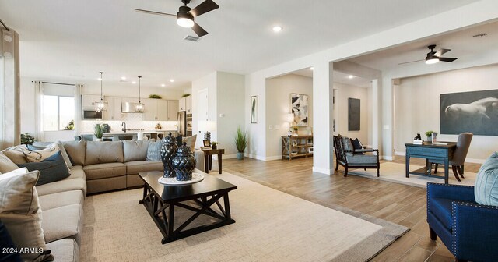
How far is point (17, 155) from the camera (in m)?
2.85
